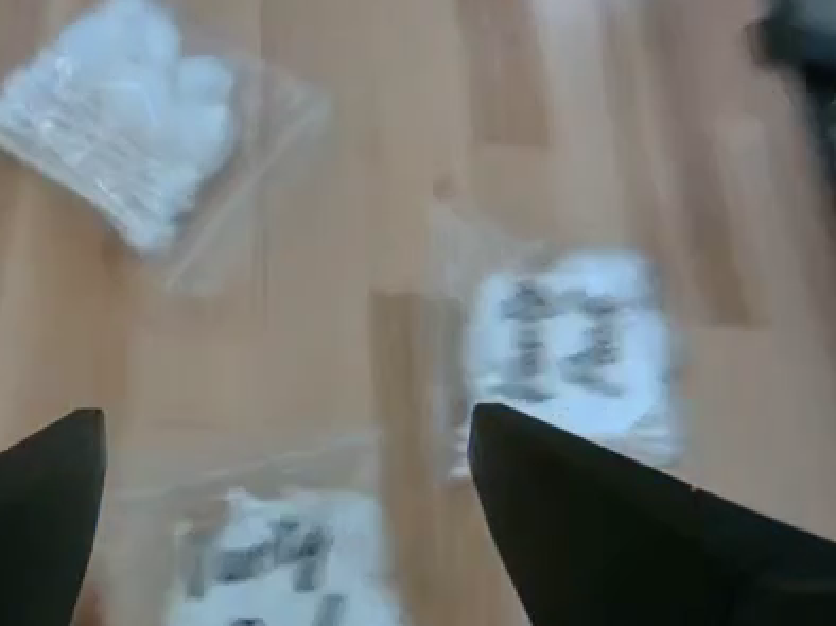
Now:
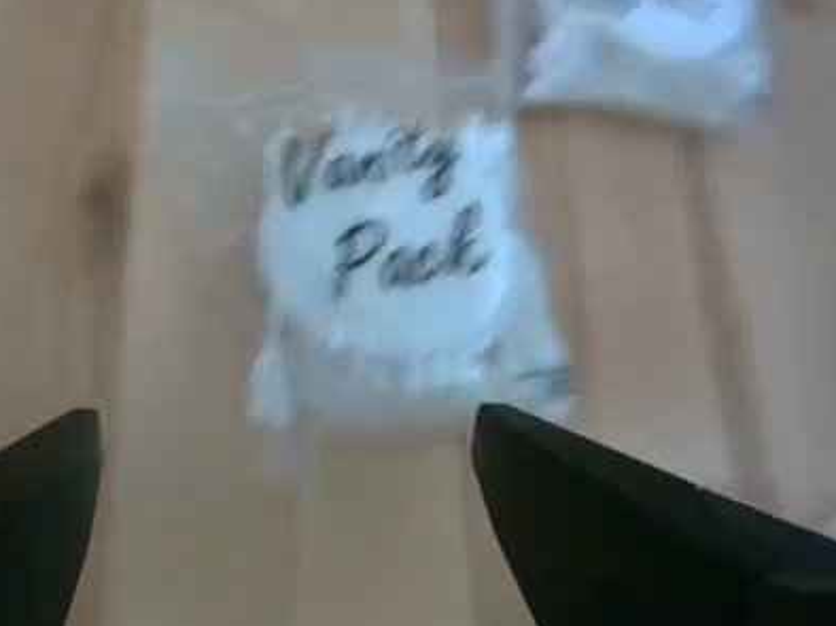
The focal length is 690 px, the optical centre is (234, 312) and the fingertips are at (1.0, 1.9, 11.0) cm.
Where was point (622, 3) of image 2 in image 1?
[538, 394]
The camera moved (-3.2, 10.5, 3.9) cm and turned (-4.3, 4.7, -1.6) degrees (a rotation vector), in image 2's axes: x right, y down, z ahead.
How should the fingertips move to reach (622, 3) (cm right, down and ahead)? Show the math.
Same point in image 1: (538, 394)
Lens distortion: small
Corrected for the turn = (538, 394) rotated by (4.3, -4.7, 1.6) degrees = (469, 347)
Parallax in y = 347 - 3 = 344 px
Pixels from centre = 347 - 312 = 35 px
Depth = (focal length * move down - pixels from centre * move ahead) / parallax = (690 * 10.5 - 35 * 3.9) / 344 = (7245 - 136.5) / 344 = 7108.5 / 344 = 20.7 cm
Right of the camera ≈ 11.9 cm
Down from the camera ≈ -9.4 cm
Offset = (right, down, depth) - fingertips = (11.9, -9.4, 20.7) - (1.0, 1.9, 11.0) = (10.9, -11.3, 9.7) cm
Would closing now pinch that exact spot? no
